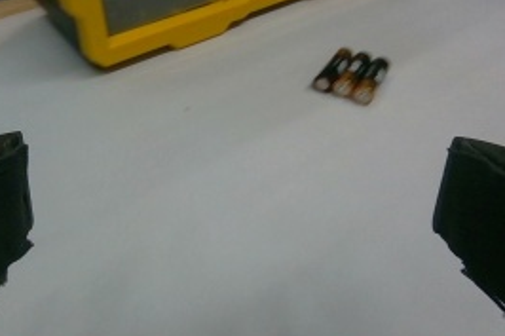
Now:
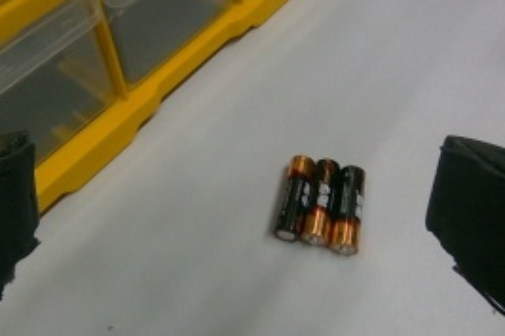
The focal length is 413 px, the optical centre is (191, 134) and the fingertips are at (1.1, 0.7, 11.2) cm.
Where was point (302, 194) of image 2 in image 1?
[338, 64]
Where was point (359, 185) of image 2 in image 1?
[382, 67]
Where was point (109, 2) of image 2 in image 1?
out of view
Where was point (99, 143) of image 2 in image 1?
[200, 19]
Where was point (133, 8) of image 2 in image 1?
out of view
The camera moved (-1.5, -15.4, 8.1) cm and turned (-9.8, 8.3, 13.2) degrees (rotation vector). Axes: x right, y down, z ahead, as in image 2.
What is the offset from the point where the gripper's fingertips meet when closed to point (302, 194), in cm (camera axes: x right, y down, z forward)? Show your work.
Same point in image 1: (338, 64)
Lens distortion: small
Corrected for the turn = (338, 64) rotated by (9.8, -8.3, -13.2) degrees = (251, -33)
Shift in y = -33 - 194 = -227 px
Pixels from centre = -33 - 134 = -167 px
Depth = (focal length * move down - pixels from centre * move ahead) / shift = (413 * (-15.4) - (-167) * 8.1) / (-227) = (-6360.2 - (-1352.7)) / (-227) = -5007.5 / (-227) = 22.1 cm
Right of the camera = (x - centre x) * depth / focal length = (302 - 191) * 22.1 / 413 = 5.9 cm
Down from the camera = (y - centre y) * depth / focal length = (194 - 134) * 22.1 / 413 = 3.2 cm
From the fingertips = (right, down, depth) - fingertips = (5.9, 3.2, 22.1) - (1.1, 0.7, 11.2) = (4.8, 2.5, 10.9) cm
Between the fingers? no
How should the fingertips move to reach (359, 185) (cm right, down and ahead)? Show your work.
Same point in image 1: (382, 67)
Lens distortion: small
Corrected for the turn = (382, 67) rotated by (9.8, -8.3, -13.2) degrees = (294, -38)
Shift in y = -38 - 185 = -223 px
Pixels from centre = -38 - 134 = -172 px
Depth = (focal length * move down - pixels from centre * move ahead) / shift = (413 * (-15.4) - (-172) * 8.1) / (-223) = (-6360.2 - (-1393.2)) / (-223) = -4967 / (-223) = 22.3 cm
Right of the camera = (x - centre x) * depth / focal length = (359 - 191) * 22.3 / 413 = 9.1 cm
Down from the camera = (y - centre y) * depth / focal length = (185 - 134) * 22.3 / 413 = 2.8 cm
From the fingertips = (right, down, depth) - fingertips = (9.1, 2.8, 22.3) - (1.1, 0.7, 11.2) = (8.0, 2.1, 11.1) cm
Between the fingers? no
